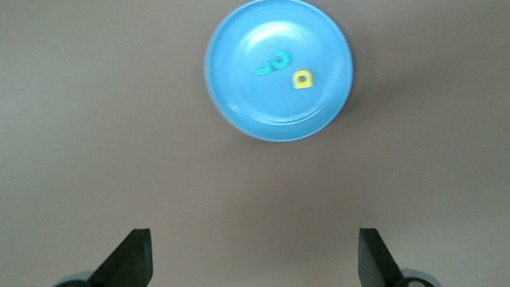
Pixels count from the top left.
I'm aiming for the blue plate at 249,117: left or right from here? left
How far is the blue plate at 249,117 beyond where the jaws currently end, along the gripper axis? 34.3 cm
